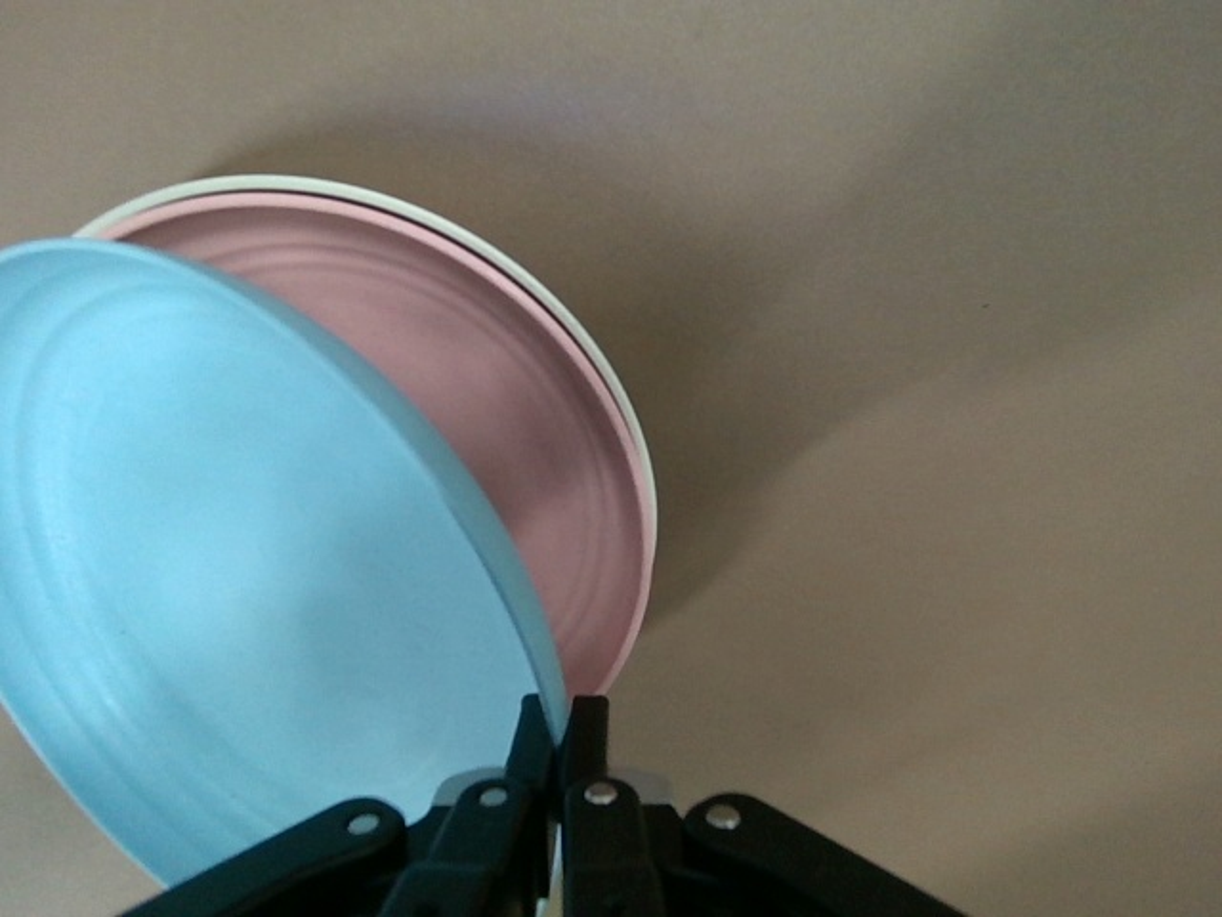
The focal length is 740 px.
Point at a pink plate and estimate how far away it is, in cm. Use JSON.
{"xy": [503, 377], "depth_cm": 19.1}
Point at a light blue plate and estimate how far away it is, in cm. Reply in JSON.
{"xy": [273, 616], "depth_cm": 17.9}
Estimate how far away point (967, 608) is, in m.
0.251
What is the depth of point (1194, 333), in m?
0.205
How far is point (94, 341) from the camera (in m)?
0.151
